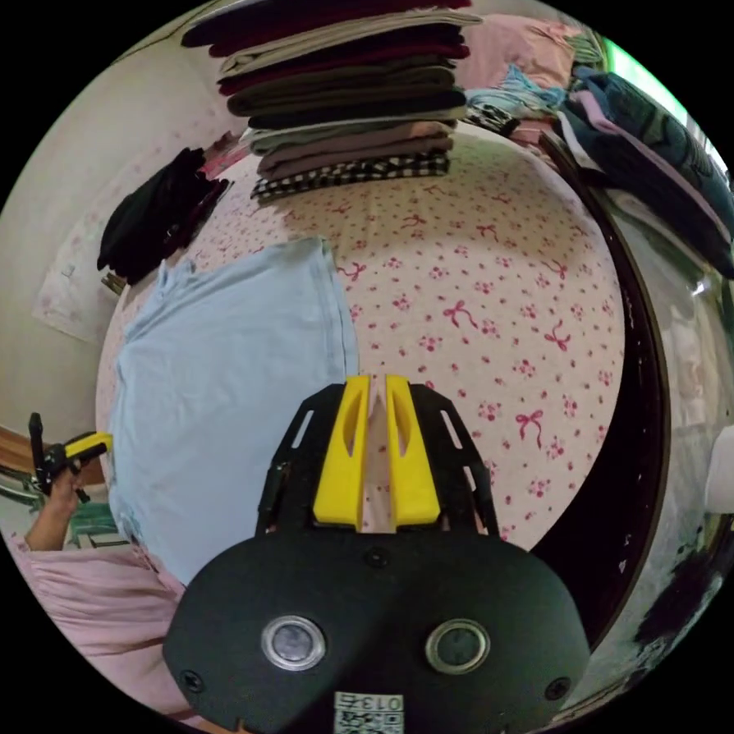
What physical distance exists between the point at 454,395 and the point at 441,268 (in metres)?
0.13

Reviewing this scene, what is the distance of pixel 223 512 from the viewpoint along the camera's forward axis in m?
0.19

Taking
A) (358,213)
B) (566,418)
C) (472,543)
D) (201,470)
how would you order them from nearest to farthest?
(472,543) < (566,418) < (201,470) < (358,213)

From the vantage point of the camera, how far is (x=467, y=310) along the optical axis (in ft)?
0.65

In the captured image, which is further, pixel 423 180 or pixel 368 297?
pixel 423 180

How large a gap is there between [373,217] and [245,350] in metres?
0.23

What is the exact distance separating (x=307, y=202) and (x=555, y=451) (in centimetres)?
47.1

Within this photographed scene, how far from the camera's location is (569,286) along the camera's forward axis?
0.589 feet

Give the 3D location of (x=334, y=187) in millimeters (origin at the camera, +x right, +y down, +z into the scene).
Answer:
(-58, -309, 327)

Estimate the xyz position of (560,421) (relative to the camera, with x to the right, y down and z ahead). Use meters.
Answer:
(0.162, 0.043, 0.147)

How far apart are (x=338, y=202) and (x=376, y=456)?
0.36m

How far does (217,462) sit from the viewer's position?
207 mm

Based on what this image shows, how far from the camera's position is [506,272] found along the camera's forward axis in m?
0.20

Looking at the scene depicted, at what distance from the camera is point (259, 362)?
235 millimetres

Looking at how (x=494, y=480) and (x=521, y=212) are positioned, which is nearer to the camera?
(x=494, y=480)

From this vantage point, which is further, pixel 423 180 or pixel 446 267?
pixel 423 180

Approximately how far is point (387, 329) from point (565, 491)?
8.47 inches

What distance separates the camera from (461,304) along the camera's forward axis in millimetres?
202

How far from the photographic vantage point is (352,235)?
10.57 inches

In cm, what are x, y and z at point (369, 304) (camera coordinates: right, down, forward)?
(0.2, -6.3, 22.6)

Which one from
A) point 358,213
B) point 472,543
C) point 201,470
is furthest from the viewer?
point 358,213

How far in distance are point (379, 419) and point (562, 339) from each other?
0.19 metres

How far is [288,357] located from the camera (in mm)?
227
